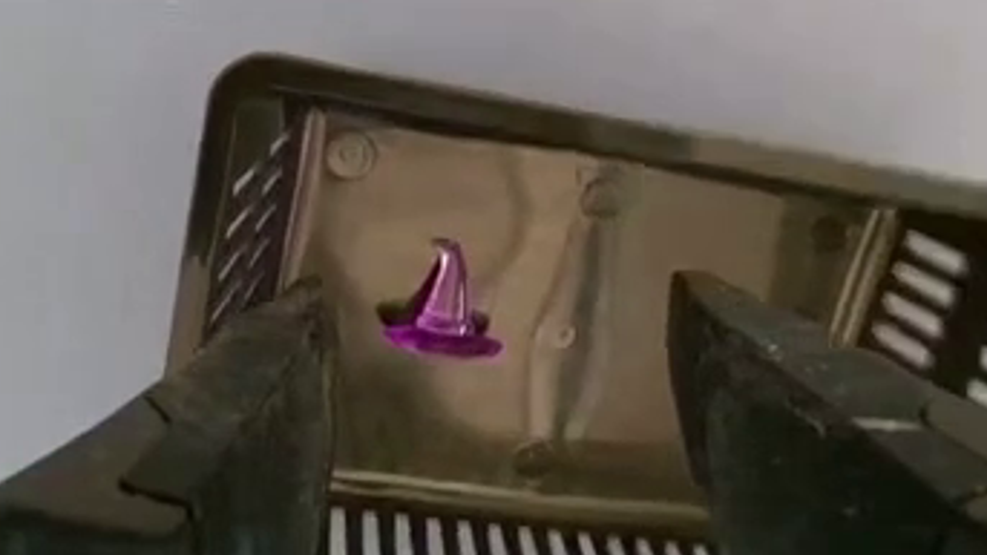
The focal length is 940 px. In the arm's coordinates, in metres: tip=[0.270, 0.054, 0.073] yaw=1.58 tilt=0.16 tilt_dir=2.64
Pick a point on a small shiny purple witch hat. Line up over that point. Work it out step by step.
Small shiny purple witch hat: pixel (438, 306)
Going straight down, the gripper lands at: (438, 190)
Offset right in the picture ≈ 0.000 m
Offset up in the picture ≈ -0.024 m
Picture right, in the arm's axes = (cos(yaw), sin(yaw)) = (cos(1.58), sin(1.58)) = (-0.009, 1.000)
Picture up, in the arm's axes = (-sin(yaw), cos(yaw)) = (-1.000, -0.009)
Move = offset right · picture right + offset up · picture up = 0.000 · (-0.009, 1.000) + (-0.024) · (-1.000, -0.009) = (0.024, 0.000) m
Goal = tip + move = (0.270, 0.054) + (0.024, 0.000) = (0.294, 0.054) m
Distance to move = √(0.024² + 0.000²) = 0.024 m
Lined up before moving (within 0.02 m)? 0.024 ≥ 0.02, so no
